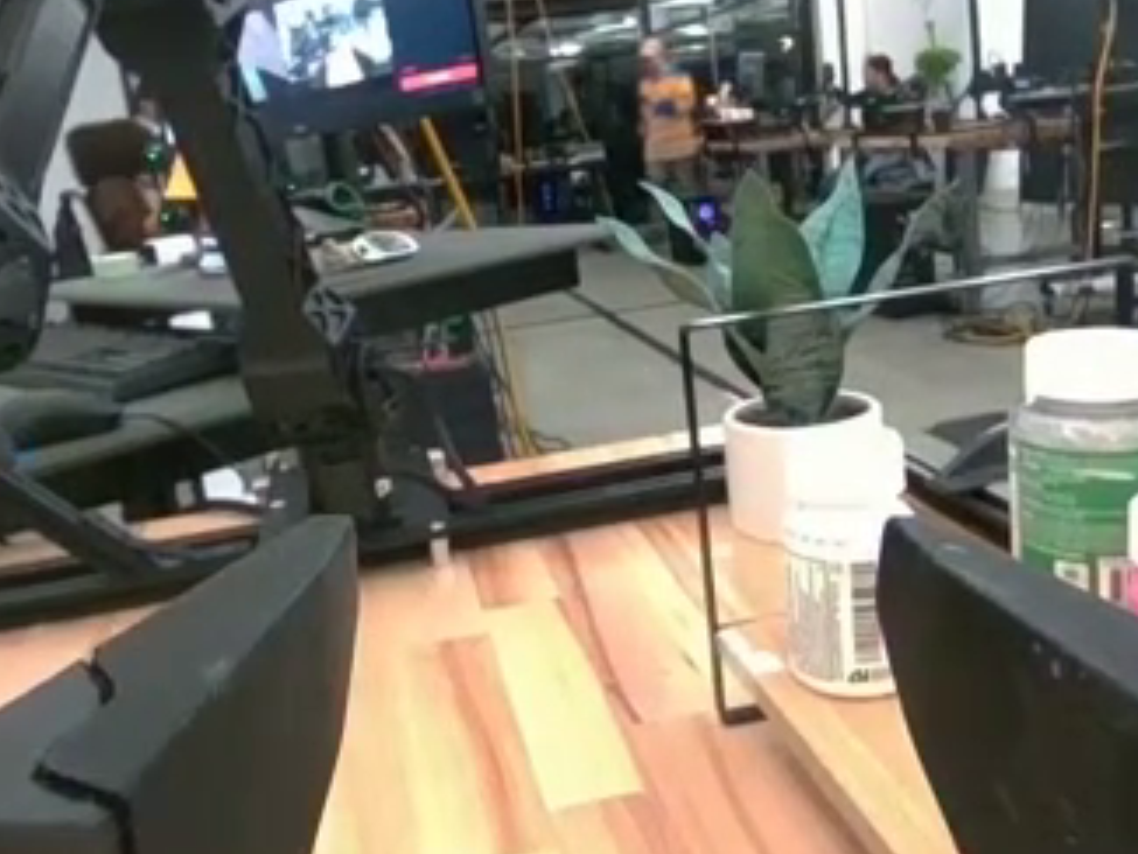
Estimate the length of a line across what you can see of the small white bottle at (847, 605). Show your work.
True size ≈ 9.0 cm
Opposite edges: (847, 456), (847, 694)
Apparent size = 694 − 456 = 238 px
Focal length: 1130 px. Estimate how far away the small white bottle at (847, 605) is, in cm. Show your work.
Depth = focal length × true size / apparent size = 1130 × 9.0 / 238 = 42.7 cm
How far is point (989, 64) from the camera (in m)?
4.468
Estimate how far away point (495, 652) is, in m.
0.592
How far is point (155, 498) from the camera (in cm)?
94.2
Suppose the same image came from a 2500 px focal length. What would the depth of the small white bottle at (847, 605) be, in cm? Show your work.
Depth = focal length × true size / apparent size = 2500 × 9.0 / 238 = 94.5 cm
